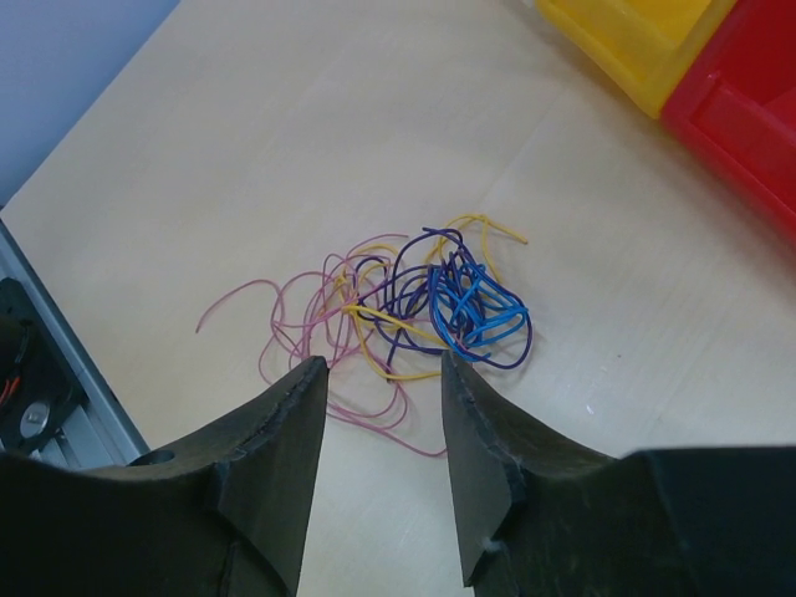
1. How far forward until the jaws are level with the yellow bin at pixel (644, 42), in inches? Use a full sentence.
The axial distance from the jaws to the yellow bin at pixel (644, 42) is 6.4 inches.
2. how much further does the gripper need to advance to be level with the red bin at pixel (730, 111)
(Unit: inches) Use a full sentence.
In the pointing direction, the distance still to close between the jaws and the red bin at pixel (730, 111) is 4.3 inches.
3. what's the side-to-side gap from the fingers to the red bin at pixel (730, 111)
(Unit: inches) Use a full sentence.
The horizontal offset in the image from the tool tip to the red bin at pixel (730, 111) is 5.7 inches to the right.
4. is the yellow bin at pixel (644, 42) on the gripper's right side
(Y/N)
Y
